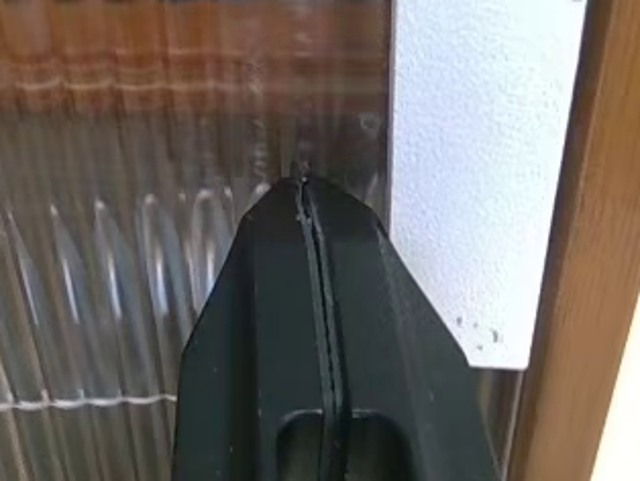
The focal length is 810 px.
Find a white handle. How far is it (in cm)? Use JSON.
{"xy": [482, 121], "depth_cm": 8.6}
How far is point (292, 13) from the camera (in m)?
0.094
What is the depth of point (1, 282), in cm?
11.7
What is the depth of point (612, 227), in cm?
9.7
